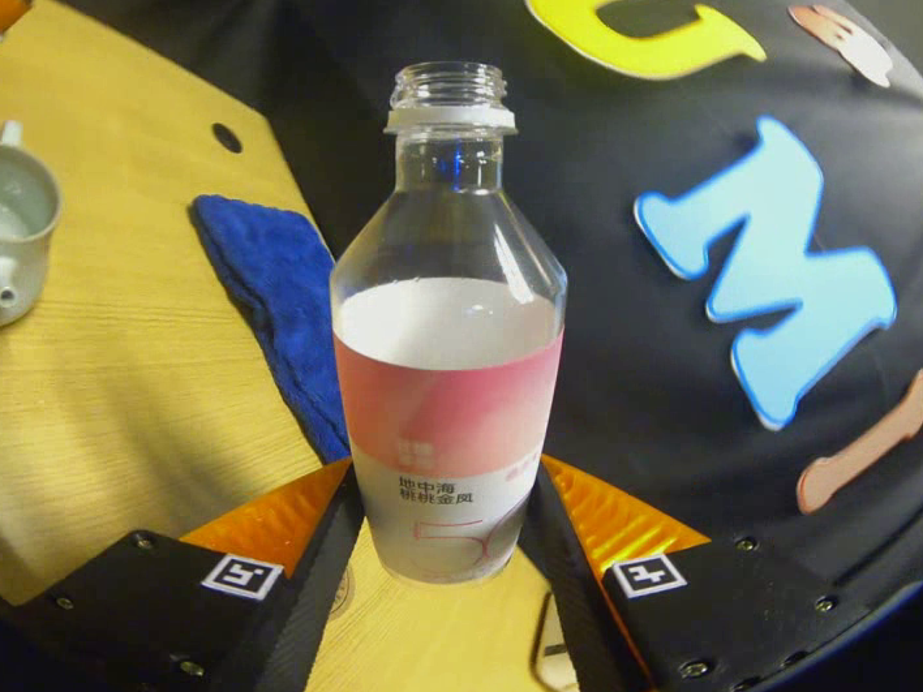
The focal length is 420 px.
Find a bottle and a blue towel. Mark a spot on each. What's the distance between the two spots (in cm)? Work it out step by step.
Bottle: at (449, 280), depth ≈ 8.0 cm
Blue towel: at (263, 245), depth ≈ 35.4 cm
Gap across the image ≈ 17.2 cm
Depth gap = 35.4 − 8.0 = 27.4 cm
Distance = √(gap across the image² + depth gap²) = √(17.2² + 27.4²) = 32.4 cm
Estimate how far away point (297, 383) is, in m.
0.294
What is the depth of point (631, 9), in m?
0.454
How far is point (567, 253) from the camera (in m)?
0.473
